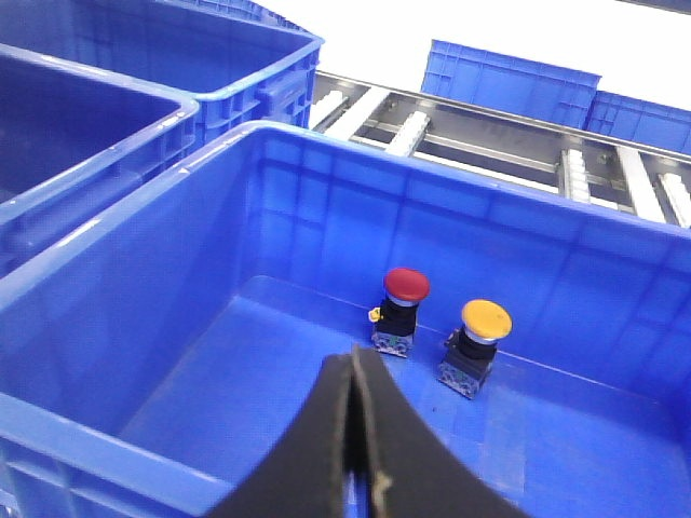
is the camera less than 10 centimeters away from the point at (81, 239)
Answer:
no
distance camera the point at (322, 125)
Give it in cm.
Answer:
94.5 centimeters
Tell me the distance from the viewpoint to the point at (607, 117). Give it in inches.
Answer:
56.5 inches
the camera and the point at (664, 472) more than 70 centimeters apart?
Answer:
no
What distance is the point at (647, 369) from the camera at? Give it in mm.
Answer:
441 millimeters
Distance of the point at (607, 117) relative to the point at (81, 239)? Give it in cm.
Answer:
146.7 centimeters
